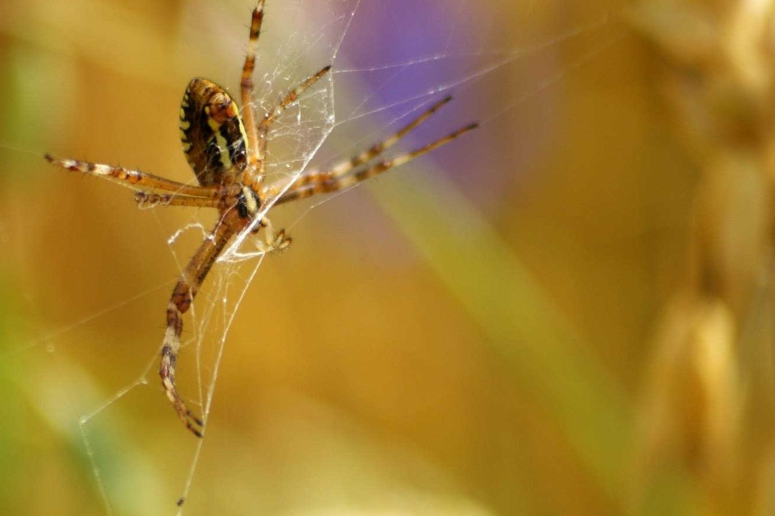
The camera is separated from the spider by 83 millimetres.
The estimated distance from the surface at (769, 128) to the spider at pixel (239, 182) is 34 millimetres.
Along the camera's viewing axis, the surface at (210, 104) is 79 millimetres out.
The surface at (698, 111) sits 67 millimetres from the camera.
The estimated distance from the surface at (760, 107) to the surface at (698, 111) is 3 millimetres.
